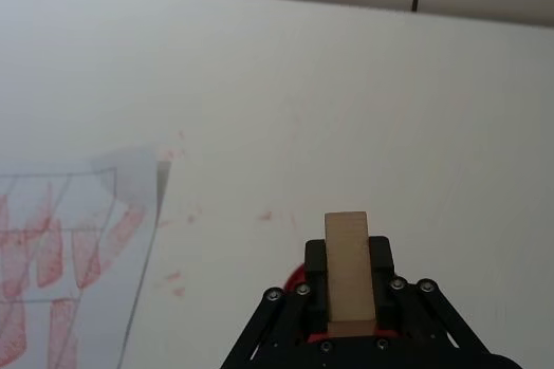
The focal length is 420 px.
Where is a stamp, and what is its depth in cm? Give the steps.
Location: (347, 269)
Edges: (327, 274), (371, 273)
Size in pixels = sqrt((371 - 327)^2 + (274 - 273)^2) = 44 px
True size: about 1.6 cm
Distance from the camera = focal length * true size / size in pixels = 420 * 1.6 / 44 = 15.3 cm
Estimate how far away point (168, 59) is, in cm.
31.6
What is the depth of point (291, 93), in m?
0.303
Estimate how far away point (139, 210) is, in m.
0.244
